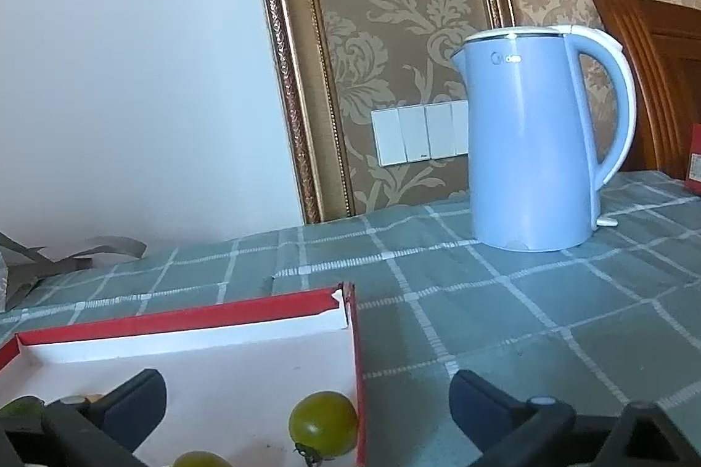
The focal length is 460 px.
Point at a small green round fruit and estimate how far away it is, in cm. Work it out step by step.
Position in the image: (322, 424)
Opposite edges: (292, 439), (355, 412)
Apparent span = √((355 - 292)² + (439 - 412)²) = 69 px
Physical span ≈ 3.5 cm
Distance from the camera = focal length · physical span / apparent span = 460 · 3.5 / 69 = 23.3 cm
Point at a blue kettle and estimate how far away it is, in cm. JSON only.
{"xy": [538, 176], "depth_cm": 41.8}
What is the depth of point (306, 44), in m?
0.638
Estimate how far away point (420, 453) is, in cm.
22.2
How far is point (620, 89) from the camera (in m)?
0.360
